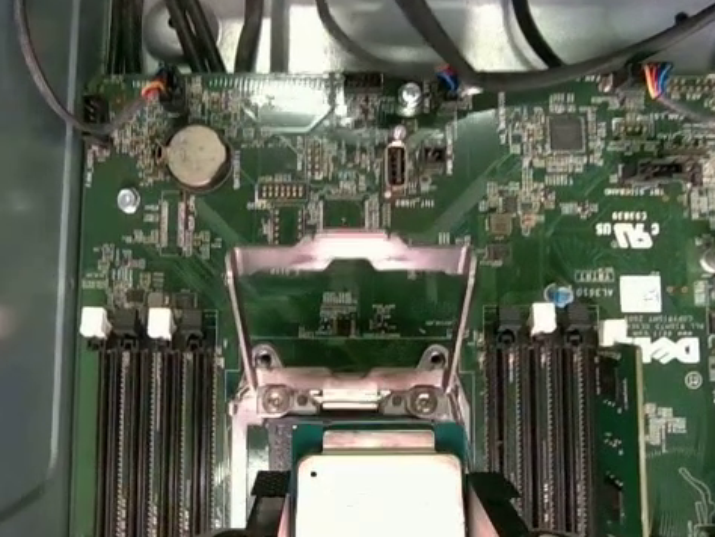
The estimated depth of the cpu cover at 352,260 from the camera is 7.8 in.
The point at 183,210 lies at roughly 7.8 in from the camera.
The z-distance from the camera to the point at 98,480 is 7.5 in.
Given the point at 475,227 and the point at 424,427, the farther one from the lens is the point at 475,227.
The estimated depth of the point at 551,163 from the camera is 7.9 in.
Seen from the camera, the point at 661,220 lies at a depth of 7.8 in.
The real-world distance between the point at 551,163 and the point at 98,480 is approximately 7.1 in.
